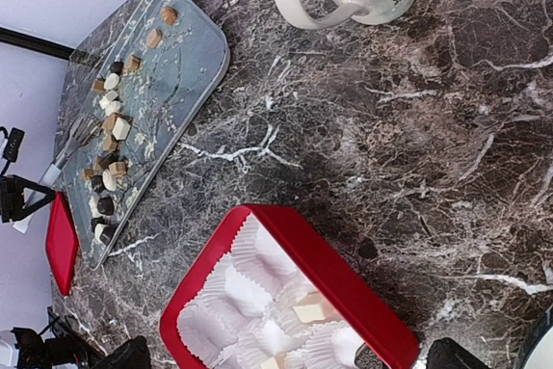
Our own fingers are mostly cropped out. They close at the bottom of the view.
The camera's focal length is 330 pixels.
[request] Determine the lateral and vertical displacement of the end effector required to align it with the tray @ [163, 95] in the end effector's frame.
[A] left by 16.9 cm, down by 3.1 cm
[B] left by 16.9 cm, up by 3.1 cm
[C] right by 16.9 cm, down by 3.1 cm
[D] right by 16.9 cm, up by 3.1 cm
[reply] [B]
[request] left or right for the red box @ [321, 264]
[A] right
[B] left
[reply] [A]
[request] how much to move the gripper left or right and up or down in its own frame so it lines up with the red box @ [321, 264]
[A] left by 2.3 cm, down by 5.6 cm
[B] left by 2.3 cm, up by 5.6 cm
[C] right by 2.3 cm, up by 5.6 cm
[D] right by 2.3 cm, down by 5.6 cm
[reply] [D]
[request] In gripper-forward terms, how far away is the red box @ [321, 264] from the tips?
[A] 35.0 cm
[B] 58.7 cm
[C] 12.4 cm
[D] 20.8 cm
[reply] [C]
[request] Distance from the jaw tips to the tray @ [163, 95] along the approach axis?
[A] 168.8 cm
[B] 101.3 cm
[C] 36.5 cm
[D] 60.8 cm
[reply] [C]
